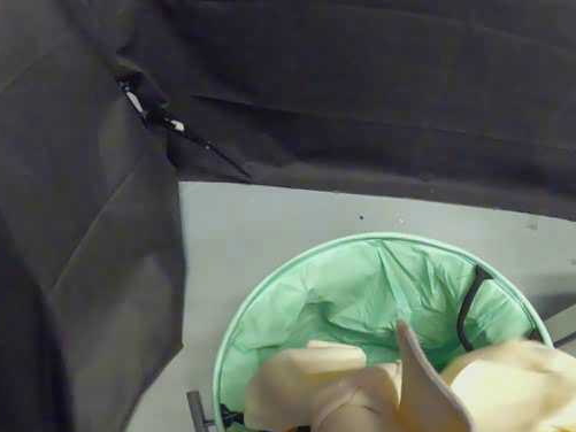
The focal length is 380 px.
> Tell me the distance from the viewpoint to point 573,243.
0.919m
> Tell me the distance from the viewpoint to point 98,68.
0.640m
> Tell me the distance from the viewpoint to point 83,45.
0.577m
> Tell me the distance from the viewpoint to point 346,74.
0.710m
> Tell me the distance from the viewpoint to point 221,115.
0.844m
